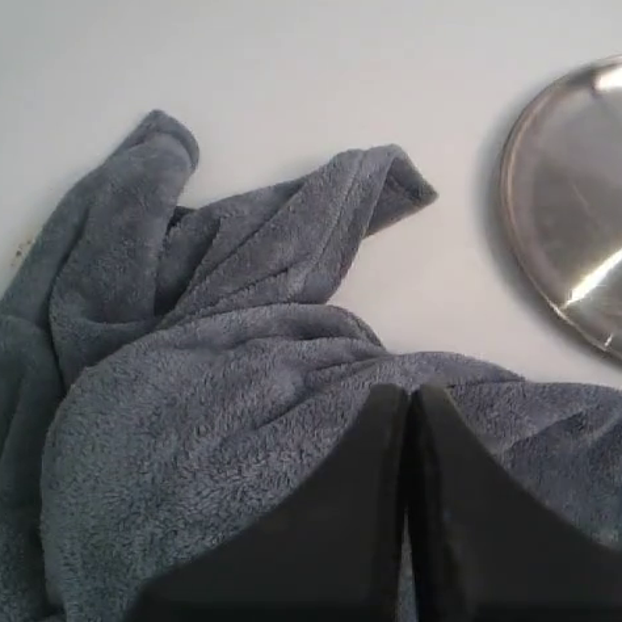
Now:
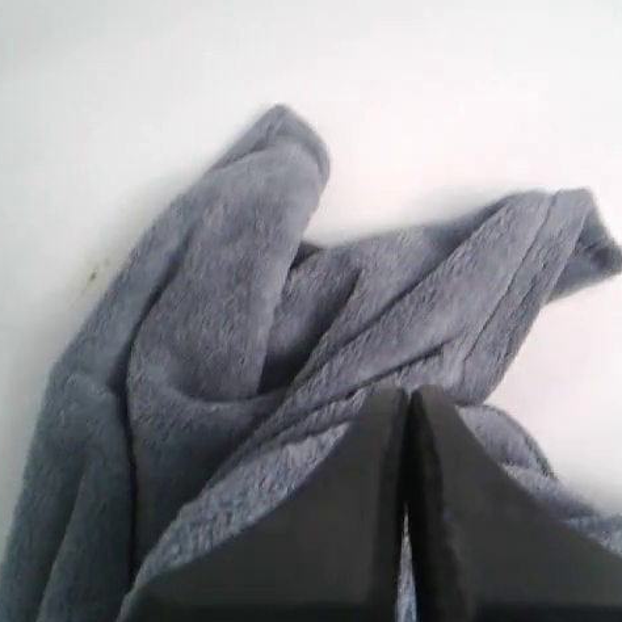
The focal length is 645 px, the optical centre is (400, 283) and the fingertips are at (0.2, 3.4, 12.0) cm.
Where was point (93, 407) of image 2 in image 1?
[25, 337]
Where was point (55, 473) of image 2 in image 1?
[0, 381]
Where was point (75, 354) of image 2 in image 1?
[7, 303]
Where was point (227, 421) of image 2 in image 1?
[128, 333]
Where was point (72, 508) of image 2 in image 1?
[17, 403]
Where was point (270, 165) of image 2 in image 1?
[146, 153]
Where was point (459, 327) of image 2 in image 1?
[304, 252]
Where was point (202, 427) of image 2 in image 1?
[109, 338]
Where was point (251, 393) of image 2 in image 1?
[146, 315]
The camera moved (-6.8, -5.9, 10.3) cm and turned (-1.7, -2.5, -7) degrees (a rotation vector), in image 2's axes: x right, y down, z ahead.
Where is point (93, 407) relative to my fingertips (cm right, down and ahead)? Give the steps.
Same point in image 1: (25, 337)
Lens distortion: small
Without the rotation = (25, 337) rotated by (1.7, 2.5, 7) degrees = (60, 274)
Parallax in y = 274 - 407 = -133 px
Pixels from centre = 274 - 283 = -9 px
Depth = (focal length * move down - pixels from centre * move ahead) / parallax = (645 * (-5.9) - (-9) * 10.3) / (-133) = (-3805.5 - (-92.7)) / (-133) = -3712.8 / (-133) = 27.9 cm
Right of the camera: about -13.2 cm
Down from the camera: about 5.3 cm
Offset = (right, down, depth) - fingertips = (-13.2, 5.3, 27.9) - (0.2, 3.4, 12.0) = (-13.4, 1.9, 15.9) cm
Between the fingers? no
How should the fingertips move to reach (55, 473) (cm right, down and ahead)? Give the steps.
Same point in image 1: (0, 381)
Lens distortion: small
Without the rotation = (0, 381) rotated by (1.7, 2.5, 7) degrees = (32, 313)
Parallax in y = 313 - 473 = -160 px
Pixels from centre = 313 - 283 = 30 px
Depth = (focal length * move down - pixels from centre * move ahead) / parallax = (645 * (-5.9) - 30 * 10.3) / (-160) = (-3805.5 - 309) / (-160) = -4114.5 / (-160) = 25.7 cm
Right of the camera: about -13.5 cm
Down from the camera: about 7.5 cm
Offset = (right, down, depth) - fingertips = (-13.5, 7.5, 25.7) - (0.2, 3.4, 12.0) = (-13.7, 4.1, 13.7) cm
Between the fingers? no
